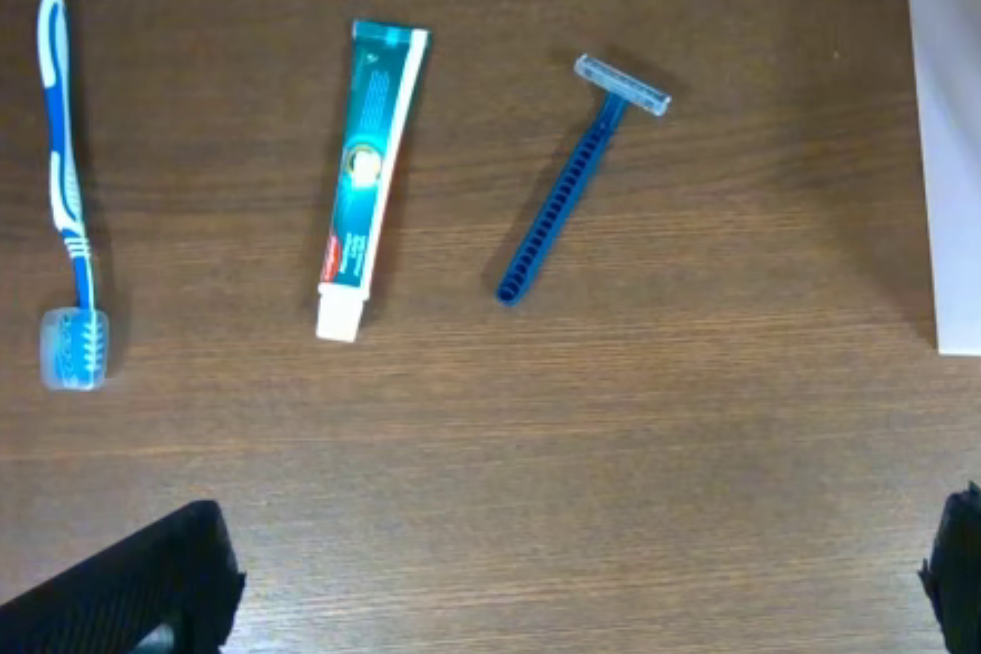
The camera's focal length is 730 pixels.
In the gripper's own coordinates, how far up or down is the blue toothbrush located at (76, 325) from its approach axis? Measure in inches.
3.3 down
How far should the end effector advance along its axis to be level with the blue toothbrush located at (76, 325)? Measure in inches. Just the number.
8.1
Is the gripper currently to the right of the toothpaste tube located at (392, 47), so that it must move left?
Yes.
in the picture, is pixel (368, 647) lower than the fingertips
Yes.
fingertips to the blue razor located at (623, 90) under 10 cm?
No.
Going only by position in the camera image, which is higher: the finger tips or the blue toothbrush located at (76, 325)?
The blue toothbrush located at (76, 325).
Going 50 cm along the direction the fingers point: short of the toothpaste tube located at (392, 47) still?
No.
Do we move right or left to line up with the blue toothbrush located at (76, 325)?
left
